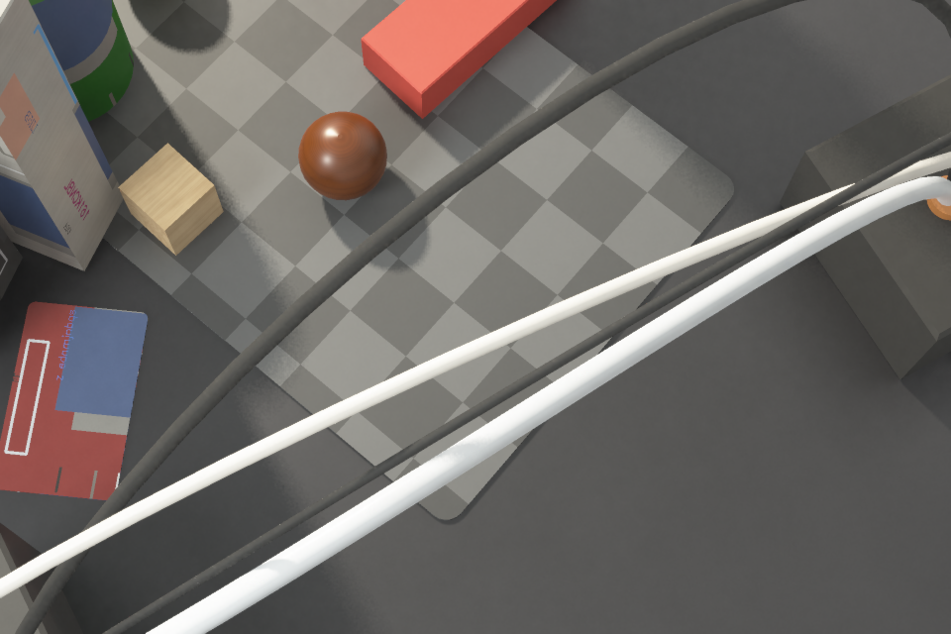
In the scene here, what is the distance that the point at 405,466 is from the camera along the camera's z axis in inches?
26.35

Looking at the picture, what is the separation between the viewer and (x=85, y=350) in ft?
2.25

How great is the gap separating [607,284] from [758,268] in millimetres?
112

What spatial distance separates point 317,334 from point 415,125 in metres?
0.11

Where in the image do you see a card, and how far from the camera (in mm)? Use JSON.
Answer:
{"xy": [71, 400], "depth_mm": 677}

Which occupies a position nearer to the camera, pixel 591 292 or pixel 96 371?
pixel 591 292

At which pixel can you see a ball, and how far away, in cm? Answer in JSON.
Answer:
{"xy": [343, 156], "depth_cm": 67.6}

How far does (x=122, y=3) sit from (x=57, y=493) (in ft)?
0.79

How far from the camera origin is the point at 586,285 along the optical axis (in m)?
0.70

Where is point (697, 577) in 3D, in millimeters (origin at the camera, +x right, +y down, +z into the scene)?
(94, 110, 657)

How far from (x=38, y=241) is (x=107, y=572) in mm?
148

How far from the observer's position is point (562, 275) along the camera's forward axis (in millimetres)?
699

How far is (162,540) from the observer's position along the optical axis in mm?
659

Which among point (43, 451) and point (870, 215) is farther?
point (43, 451)

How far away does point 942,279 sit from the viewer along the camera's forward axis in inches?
25.24

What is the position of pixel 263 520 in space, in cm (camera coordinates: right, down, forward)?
(-9.1, 8.7, 66.2)

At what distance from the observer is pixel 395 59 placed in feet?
2.31

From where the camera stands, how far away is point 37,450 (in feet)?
2.20
